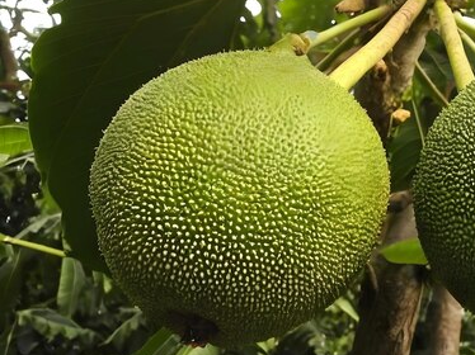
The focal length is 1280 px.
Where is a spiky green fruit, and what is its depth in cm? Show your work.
Pixel: (238, 194)
Opposite edges: (126, 290), (352, 98)
Apparent size = √((352 - 126)² + (290 - 98)²) = 297 px
True size ≈ 20.9 cm
Distance from the camera = focal length × true size / apparent size = 1280 × 20.9 / 297 = 90.1 cm
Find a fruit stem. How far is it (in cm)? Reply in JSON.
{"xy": [379, 43], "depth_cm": 102.1}
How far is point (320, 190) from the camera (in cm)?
89.6
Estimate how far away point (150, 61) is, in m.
1.15
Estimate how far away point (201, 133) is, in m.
0.89
